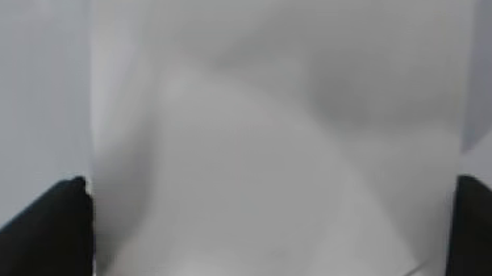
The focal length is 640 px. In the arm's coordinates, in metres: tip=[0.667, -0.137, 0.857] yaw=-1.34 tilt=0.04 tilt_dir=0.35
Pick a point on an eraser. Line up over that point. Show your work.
Eraser: at (278, 162)
Going straight down, the gripper lands at: (261, 219)
Gap right in the image ≈ 0.002 m
Gap up in the image ≈ 0.014 m
Image right, in the arm's axes = (cos(yaw), sin(yaw)) = (cos(-1.34), sin(-1.34)) = (0.229, -0.973)
Image up, in the arm's axes = (-sin(yaw), cos(yaw)) = (0.973, 0.229)
Move = gap right × image right + gap up × image up = 0.002 × (0.229, -0.973) + 0.014 × (0.973, 0.229) = (0.014, 0.001) m
Goal = tip + move = (0.667, -0.137) + (0.014, 0.001) = (0.681, -0.136) m
Length of the move = √(0.014² + 0.001²) = 0.014 m
Lined up before moving (within 0.02 m)? 0.014 < 0.02, so yes
